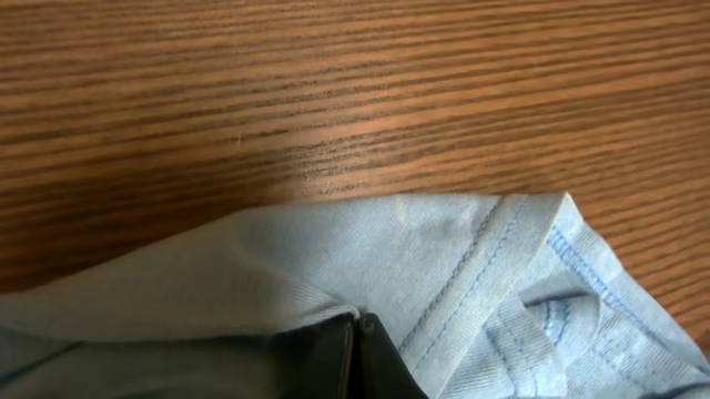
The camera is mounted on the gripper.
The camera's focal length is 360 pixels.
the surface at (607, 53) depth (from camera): 13.1 centimeters
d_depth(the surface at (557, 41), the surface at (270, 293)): 3.1 centimeters
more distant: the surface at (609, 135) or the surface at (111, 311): the surface at (609, 135)
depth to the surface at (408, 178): 11.0 centimeters
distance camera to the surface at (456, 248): 10.8 centimeters
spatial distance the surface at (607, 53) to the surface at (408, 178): 9.2 centimeters
